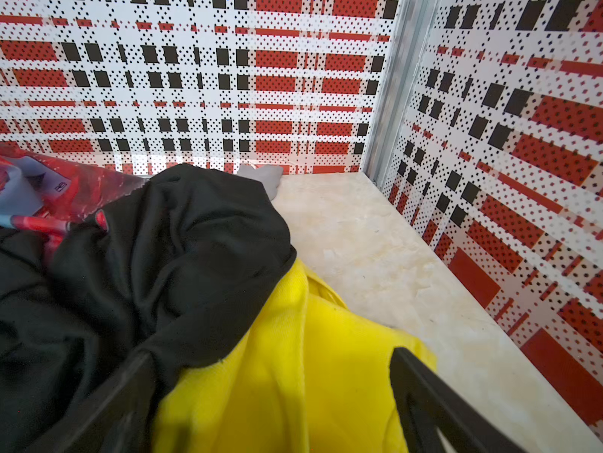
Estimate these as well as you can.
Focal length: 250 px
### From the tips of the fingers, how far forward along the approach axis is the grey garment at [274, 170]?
Something like 39.3 centimetres.

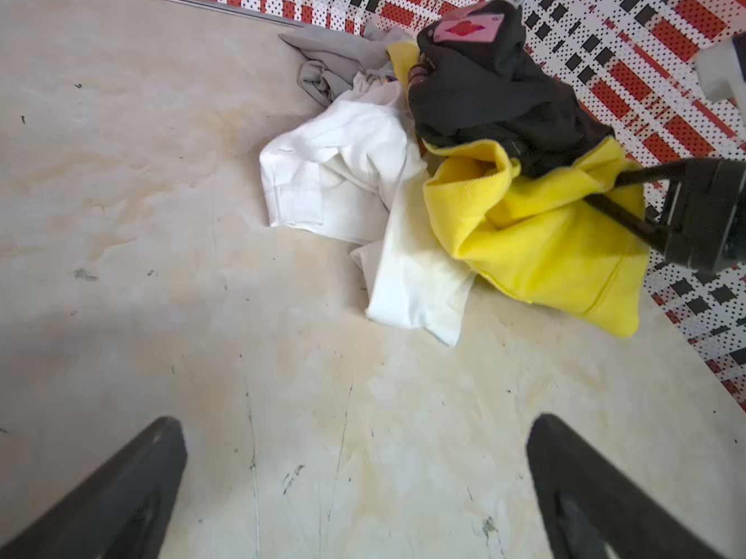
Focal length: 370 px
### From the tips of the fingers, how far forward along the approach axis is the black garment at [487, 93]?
Something like 23.6 centimetres.

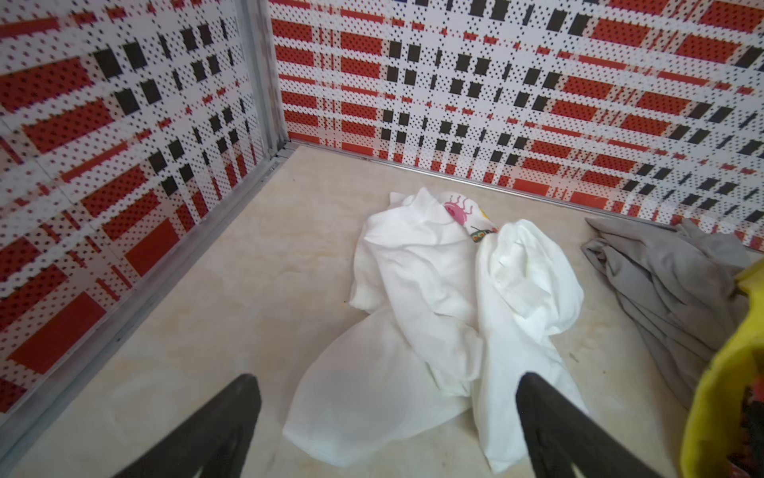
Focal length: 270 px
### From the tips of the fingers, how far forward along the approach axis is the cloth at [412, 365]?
Something like 11.0 centimetres.

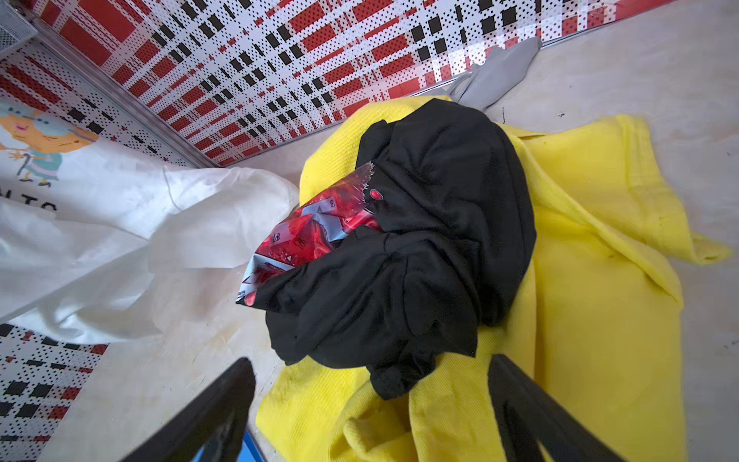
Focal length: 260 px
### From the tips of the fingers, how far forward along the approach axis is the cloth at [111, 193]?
Something like 21.0 centimetres.

